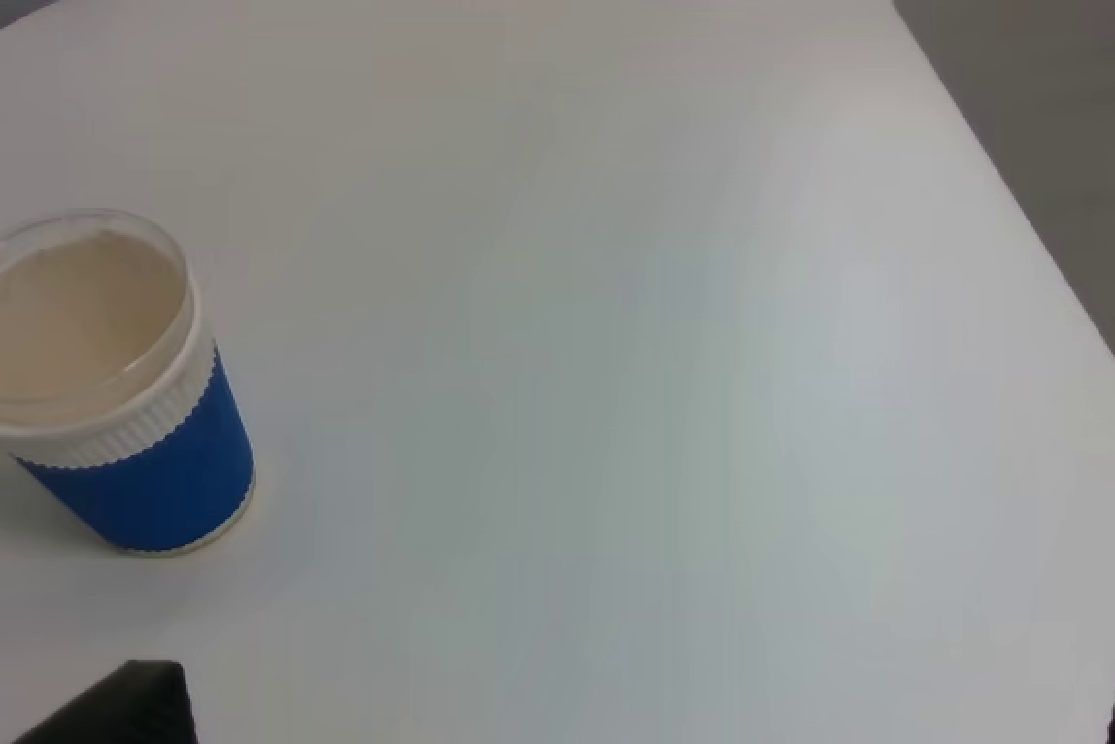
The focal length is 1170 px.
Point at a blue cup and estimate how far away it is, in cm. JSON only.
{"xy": [119, 408], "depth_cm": 33.4}
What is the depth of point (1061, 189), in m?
0.909
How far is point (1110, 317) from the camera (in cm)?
106.2
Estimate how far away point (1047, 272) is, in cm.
47.9
